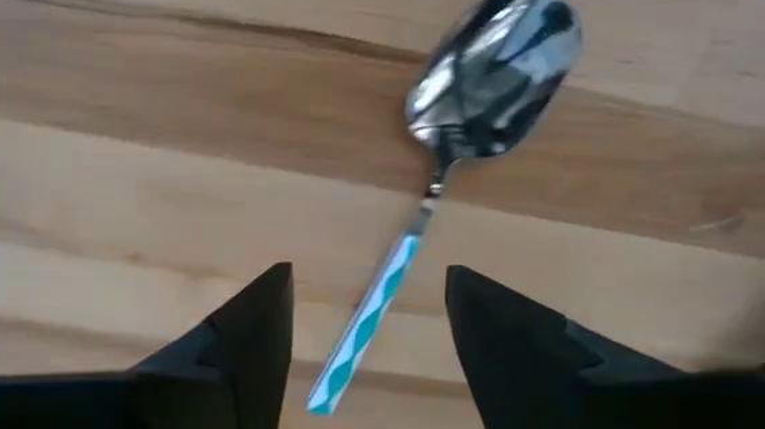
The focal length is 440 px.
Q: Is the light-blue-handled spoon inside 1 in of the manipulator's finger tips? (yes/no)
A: no
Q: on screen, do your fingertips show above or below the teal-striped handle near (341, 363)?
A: The fingertips appear above the teal-striped handle near (341, 363) in the photo.
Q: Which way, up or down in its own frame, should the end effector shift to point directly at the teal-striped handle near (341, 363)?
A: It's down.
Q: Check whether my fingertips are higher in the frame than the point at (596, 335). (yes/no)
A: Yes.
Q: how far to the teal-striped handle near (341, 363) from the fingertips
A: My estimate: 3.3 in.
